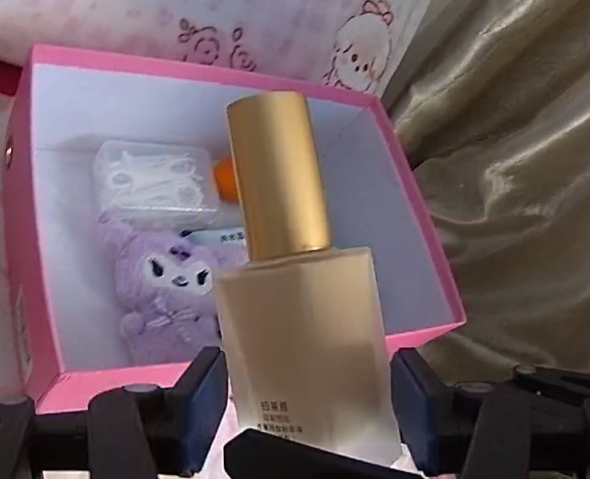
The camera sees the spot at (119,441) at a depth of 8.4 cm.
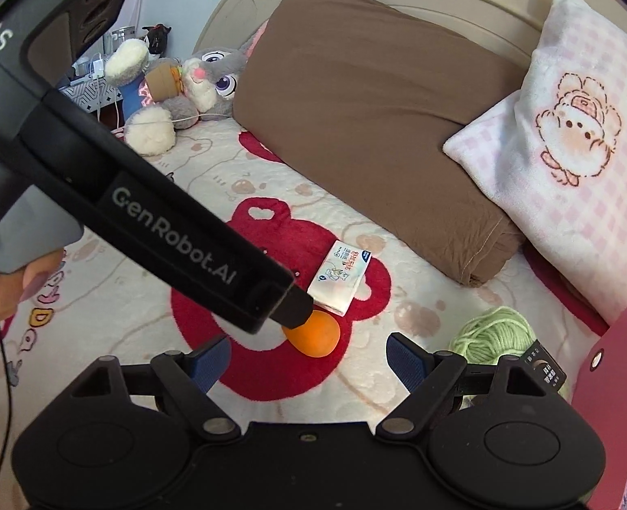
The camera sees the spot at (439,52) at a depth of 33.4 cm.
